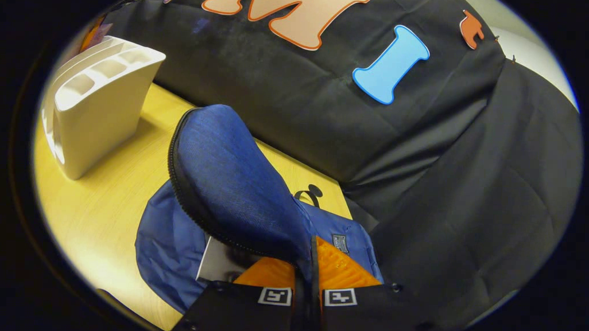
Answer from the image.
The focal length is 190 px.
Estimate the distance from the camera to the surface at (440,86). A rough figure will do. -> ~37 centimeters
Give me the depth of the surface at (457,199). A rough figure will do. -> ~42 centimeters
Determine whether the surface at (274,37) is positioned farther from the camera than the surface at (462,190). (yes/no) -> no
Determine the distance from the surface at (337,42) to the surface at (333,84). A rough figure will do. -> ~12 centimeters
Need depth of the surface at (333,84) from the camera. A rough figure will do. -> ~40 centimeters
The surface at (337,42) — depth? A rough figure will do. -> ~32 centimeters
Estimate the distance that separates the surface at (462,190) and the surface at (394,77). A rough figure will do. -> ~47 centimeters
Work out how far the surface at (394,77) is from the camera's viewpoint. A rough figure will do. -> ~37 centimeters
